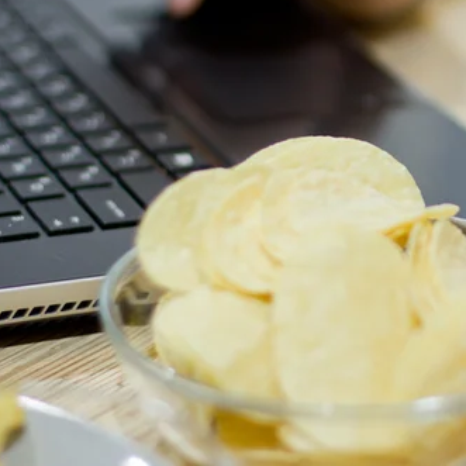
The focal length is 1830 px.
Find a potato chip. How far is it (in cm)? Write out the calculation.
Position in the image: (342, 335)
Edges: (331, 448), (351, 228)
Size in the image = √((351 − 331)² + (448 − 228)²) = 221 px
Real size ≈ 5.7 cm
Depth = focal length × real size / size in the image = 1830 × 5.7 / 221 = 47.2 cm
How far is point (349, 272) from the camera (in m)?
0.48
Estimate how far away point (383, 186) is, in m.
0.54
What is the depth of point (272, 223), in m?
0.51
